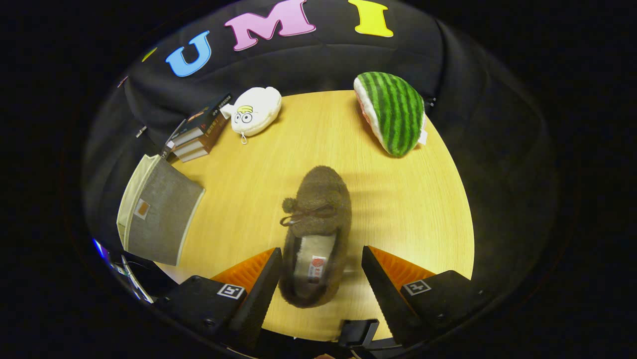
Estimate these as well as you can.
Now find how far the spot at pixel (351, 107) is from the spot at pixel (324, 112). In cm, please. About 8.7 cm, straight-line.
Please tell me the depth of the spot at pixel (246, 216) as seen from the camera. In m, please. Approximately 0.299 m.
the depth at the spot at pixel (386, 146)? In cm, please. It's 30.7 cm away.
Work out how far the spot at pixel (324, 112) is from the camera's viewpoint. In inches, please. It's 18.0 in away.
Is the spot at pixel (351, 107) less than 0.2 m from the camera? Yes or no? No.
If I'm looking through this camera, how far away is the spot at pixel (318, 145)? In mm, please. It's roughly 371 mm from the lens.
